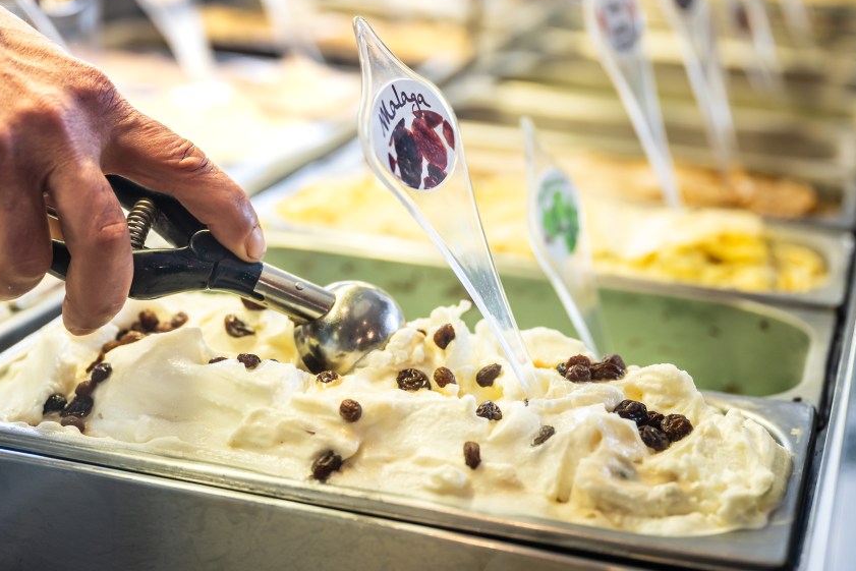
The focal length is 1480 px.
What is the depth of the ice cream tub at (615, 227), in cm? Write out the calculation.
Opposite edges: (268, 190), (849, 257)
Actual size ≈ 36.4 cm
Size in pixels = √((849 − 268)² + (257 − 190)²) = 585 px
Depth = focal length × actual size ÷ size in pixels = 1480 × 36.4 ÷ 585 = 92.1 cm
